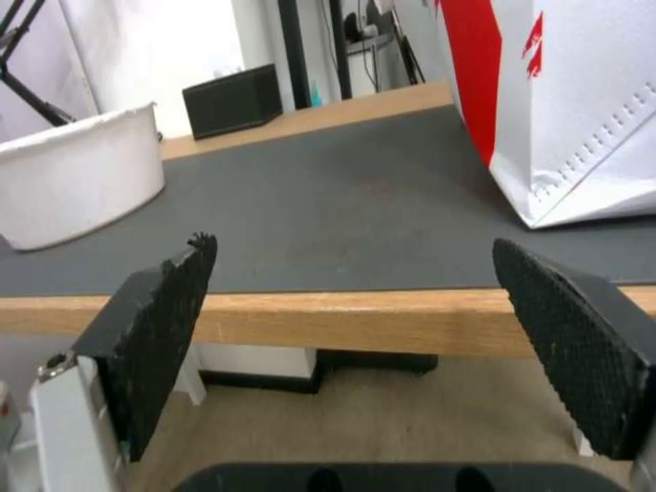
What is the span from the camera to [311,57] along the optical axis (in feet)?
4.29

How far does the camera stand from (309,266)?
0.25 metres

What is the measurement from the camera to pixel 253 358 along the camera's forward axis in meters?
1.28

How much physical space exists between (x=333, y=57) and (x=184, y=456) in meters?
1.37

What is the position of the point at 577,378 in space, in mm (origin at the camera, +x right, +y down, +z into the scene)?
(63, 25, 85)

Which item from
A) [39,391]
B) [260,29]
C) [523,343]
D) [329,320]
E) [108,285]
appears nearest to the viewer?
[39,391]

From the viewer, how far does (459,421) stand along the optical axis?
1.03 meters

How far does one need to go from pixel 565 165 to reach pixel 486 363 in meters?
1.10

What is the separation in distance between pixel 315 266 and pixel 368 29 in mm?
2037

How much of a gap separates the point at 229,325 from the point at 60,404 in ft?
0.60

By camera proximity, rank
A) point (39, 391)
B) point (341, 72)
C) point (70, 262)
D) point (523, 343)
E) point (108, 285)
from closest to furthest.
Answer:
point (39, 391)
point (523, 343)
point (108, 285)
point (70, 262)
point (341, 72)

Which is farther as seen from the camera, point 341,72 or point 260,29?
point 341,72

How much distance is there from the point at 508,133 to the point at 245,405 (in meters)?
1.25

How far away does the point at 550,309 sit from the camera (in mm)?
94

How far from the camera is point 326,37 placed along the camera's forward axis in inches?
57.51

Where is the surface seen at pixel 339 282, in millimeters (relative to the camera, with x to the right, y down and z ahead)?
(7, 17, 226)

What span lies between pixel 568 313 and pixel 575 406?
18mm

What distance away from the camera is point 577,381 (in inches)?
3.33

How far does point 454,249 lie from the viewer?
8.82 inches

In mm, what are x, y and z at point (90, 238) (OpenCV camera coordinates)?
(-305, -10, 423)

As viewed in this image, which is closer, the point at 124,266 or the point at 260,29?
the point at 124,266

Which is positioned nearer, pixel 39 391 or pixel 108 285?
pixel 39 391

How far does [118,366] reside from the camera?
7.1cm
